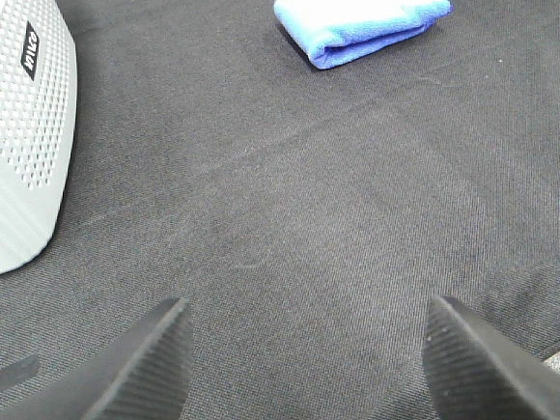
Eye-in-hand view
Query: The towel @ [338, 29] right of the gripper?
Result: Yes.
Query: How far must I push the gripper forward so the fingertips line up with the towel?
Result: 41.5 cm.
